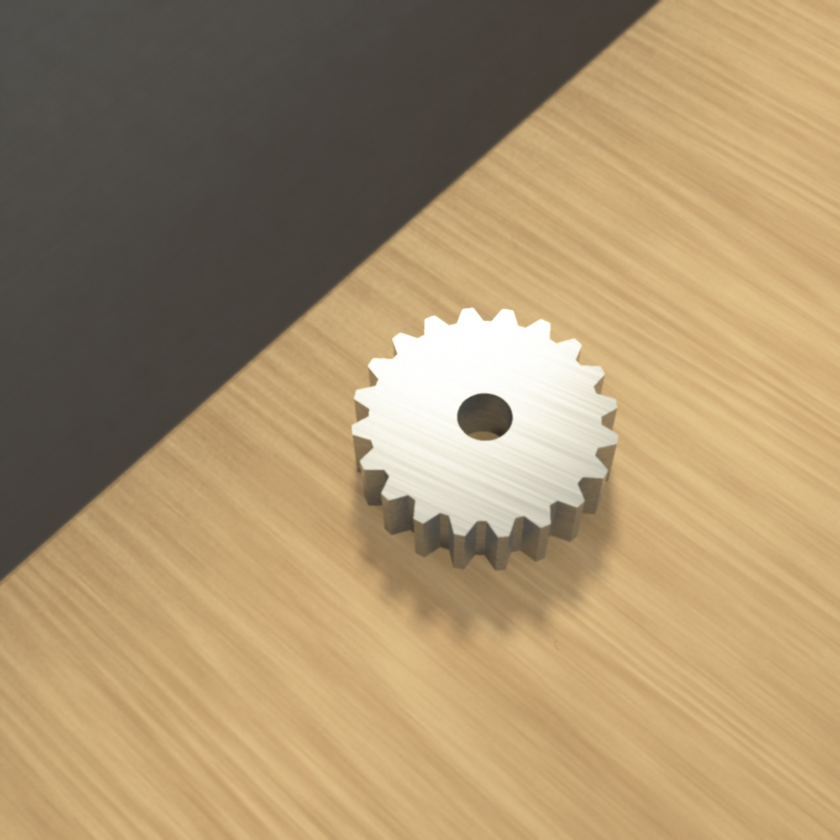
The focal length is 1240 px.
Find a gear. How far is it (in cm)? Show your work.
Position in the image: (468, 474)
Endpoints: (352, 433), (616, 446)
Size in pixels = √((616 − 352)² + (446 − 433)²) = 264 px
Actual size ≈ 5.4 cm
Distance from the camera = focal length × actual size ÷ size in pixels = 1240 × 5.4 ÷ 264 = 25.4 cm
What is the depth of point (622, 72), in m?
0.33
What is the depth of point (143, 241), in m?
0.49
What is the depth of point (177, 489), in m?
0.27
